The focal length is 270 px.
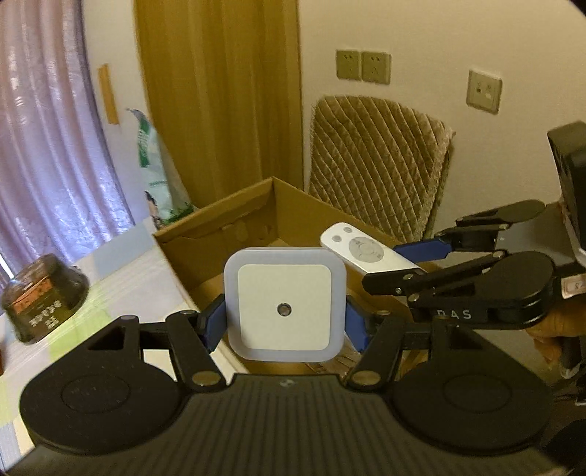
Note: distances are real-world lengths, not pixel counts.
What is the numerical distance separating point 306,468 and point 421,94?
0.739 meters

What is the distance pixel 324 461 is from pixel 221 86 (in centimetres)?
72.5

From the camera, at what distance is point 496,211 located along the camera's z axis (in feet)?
0.577

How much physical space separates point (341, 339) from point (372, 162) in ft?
2.139

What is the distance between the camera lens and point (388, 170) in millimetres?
675

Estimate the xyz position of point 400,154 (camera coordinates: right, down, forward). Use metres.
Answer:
(0.287, -0.202, 0.631)

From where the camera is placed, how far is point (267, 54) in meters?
0.654

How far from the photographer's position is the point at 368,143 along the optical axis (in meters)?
0.687

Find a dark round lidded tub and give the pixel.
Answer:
(42, 297)

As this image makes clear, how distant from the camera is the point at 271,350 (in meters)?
0.132

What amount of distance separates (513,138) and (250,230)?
2.057ft

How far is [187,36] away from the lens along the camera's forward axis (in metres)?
0.473

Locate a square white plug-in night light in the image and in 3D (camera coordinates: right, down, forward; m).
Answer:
(285, 309), at (-0.001, 0.039, 0.135)

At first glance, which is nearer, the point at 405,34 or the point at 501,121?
the point at 501,121

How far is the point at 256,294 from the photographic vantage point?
0.442 feet

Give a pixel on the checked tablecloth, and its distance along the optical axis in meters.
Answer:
[110, 278], 0.447 meters

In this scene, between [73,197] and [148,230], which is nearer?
[148,230]

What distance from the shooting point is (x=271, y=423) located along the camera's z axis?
0.151 ft

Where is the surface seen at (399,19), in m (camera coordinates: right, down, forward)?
(0.280, -0.536, 0.482)

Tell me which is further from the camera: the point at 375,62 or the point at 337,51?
the point at 337,51
